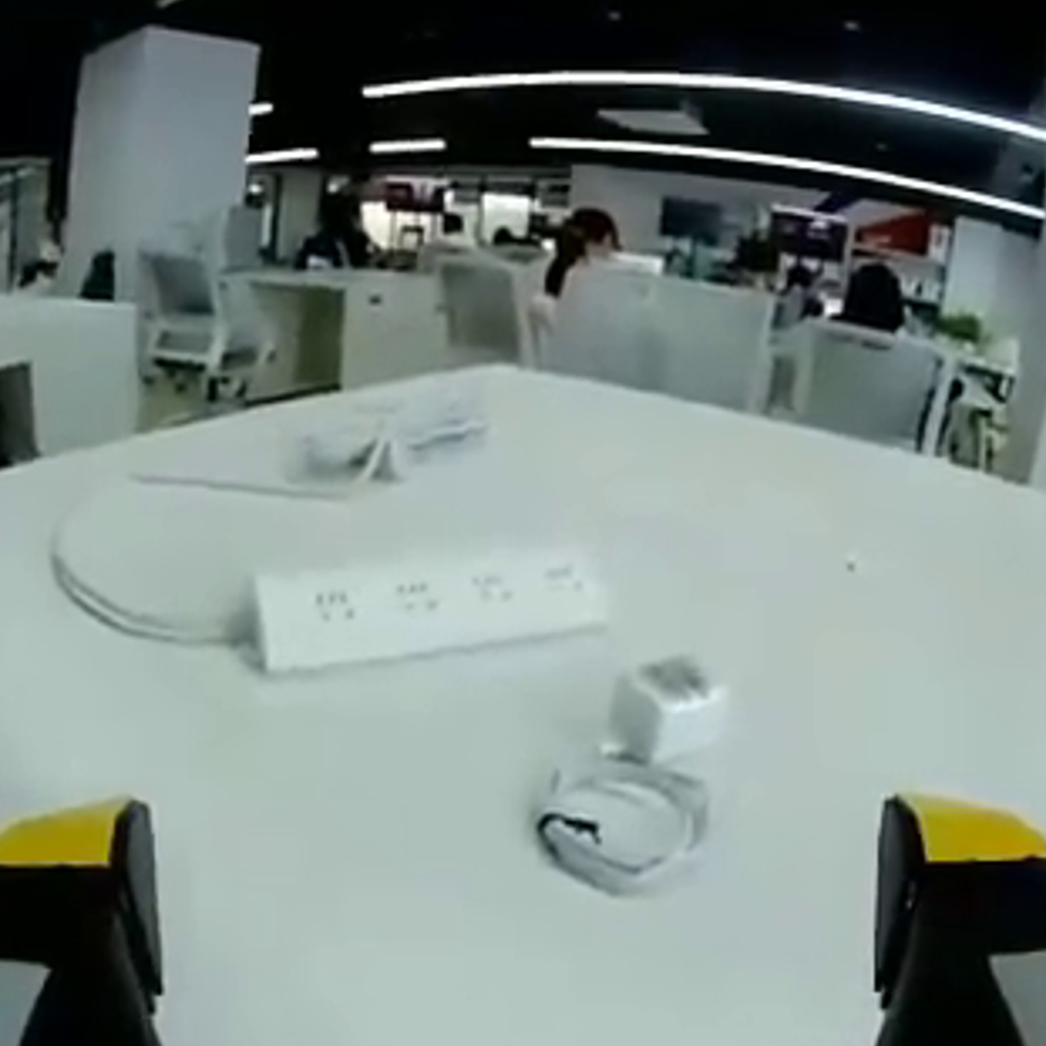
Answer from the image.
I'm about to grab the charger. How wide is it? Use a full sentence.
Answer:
Edge to edge, the charger spans 55 mm.
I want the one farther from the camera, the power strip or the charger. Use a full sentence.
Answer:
As for the power strip and the charger, the farther away is the power strip.
